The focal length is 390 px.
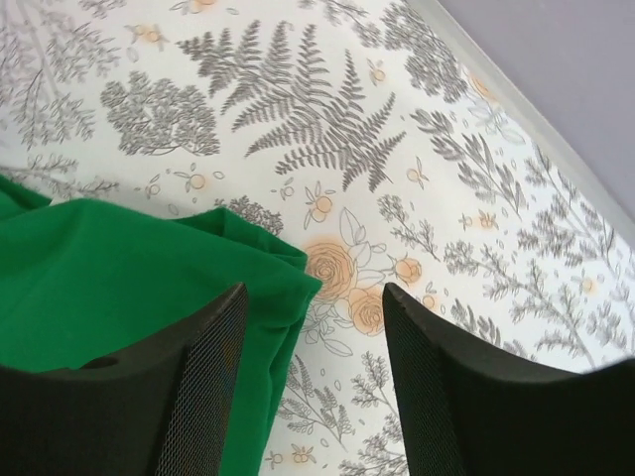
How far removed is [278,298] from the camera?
8.20 inches

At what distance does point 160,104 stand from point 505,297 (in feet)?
0.870

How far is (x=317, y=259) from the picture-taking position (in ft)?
0.828

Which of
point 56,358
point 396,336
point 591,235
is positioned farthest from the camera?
point 591,235

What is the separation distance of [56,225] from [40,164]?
0.065m

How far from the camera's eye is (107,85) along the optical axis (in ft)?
0.768

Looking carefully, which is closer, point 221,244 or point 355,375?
point 221,244

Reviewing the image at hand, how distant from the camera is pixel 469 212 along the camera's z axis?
0.275 meters

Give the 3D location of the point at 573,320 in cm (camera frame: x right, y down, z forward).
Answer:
(19.0, 5.8, 28.6)

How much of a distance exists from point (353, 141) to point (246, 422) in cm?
18.4

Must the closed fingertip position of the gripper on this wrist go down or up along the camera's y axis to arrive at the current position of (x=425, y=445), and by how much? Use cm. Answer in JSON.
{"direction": "down", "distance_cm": 2.9}

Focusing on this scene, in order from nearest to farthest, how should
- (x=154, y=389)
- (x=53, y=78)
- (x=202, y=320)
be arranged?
(x=154, y=389)
(x=202, y=320)
(x=53, y=78)

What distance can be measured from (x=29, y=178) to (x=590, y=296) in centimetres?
38.7

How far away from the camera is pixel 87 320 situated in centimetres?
19.5

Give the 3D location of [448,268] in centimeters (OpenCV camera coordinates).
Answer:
(9.1, 1.8, 27.0)

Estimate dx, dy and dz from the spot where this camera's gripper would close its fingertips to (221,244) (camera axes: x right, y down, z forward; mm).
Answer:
(-50, -18, 59)

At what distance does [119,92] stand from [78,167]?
0.169ft

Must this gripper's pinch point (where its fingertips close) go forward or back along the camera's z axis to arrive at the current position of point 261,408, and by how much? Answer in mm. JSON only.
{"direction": "forward", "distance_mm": 58}

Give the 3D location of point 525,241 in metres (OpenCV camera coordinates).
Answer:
(0.151, -0.001, 0.282)

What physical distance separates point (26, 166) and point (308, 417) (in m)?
0.226

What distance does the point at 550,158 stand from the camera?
29.1cm

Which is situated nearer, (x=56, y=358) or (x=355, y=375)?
(x=56, y=358)

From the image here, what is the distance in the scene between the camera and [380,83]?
10.55 inches

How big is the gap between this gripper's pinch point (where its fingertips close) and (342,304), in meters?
0.108

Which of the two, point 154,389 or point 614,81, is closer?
point 154,389

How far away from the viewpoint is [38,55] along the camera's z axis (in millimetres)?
228

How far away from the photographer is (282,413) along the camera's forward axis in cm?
24.2
